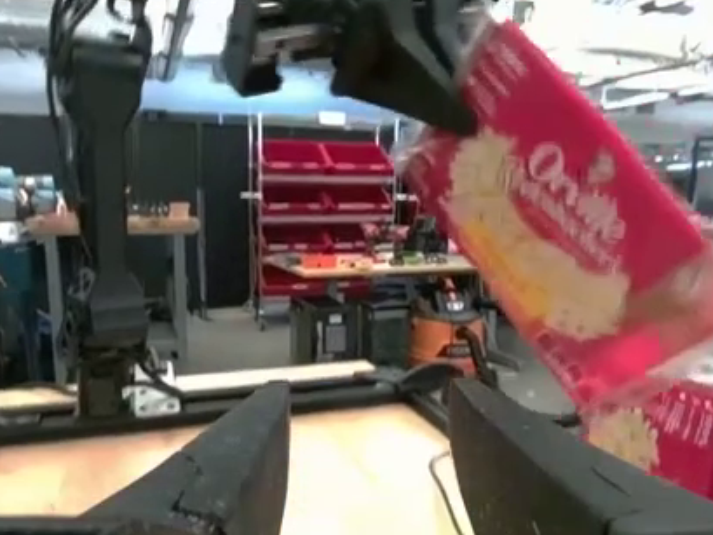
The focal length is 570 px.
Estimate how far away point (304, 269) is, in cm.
316.0
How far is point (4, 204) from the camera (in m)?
2.46
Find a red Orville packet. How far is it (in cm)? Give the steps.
Location: (611, 281)
Edges: (490, 285), (639, 156)
Size in the image = sqrt((639 - 490)^2 + (285 - 156)^2) = 197 px
Actual size ≈ 9.1 cm
Distance from the camera = focal length * actual size / size in the image = 570 * 9.1 / 197 = 26.3 cm
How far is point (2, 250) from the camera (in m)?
2.39
